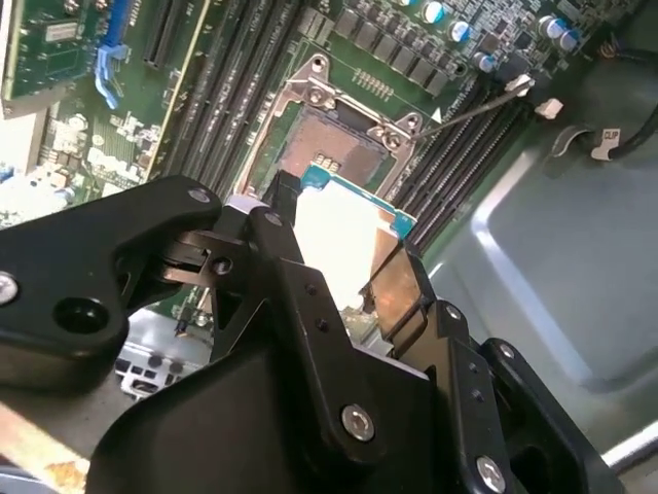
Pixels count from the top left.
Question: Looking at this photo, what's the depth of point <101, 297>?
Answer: Its depth is about 6.3 cm.

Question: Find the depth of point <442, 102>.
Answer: 20.6 cm.

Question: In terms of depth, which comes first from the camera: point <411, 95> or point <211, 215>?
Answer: Point <211, 215> is closest.

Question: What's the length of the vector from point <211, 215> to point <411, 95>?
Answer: roughly 14.2 cm

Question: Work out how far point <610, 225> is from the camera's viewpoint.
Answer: It's roughly 16.4 cm from the lens.

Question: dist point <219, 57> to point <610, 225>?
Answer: That's roughly 18.5 cm.

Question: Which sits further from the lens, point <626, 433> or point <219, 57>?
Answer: Looks like point <219, 57>.

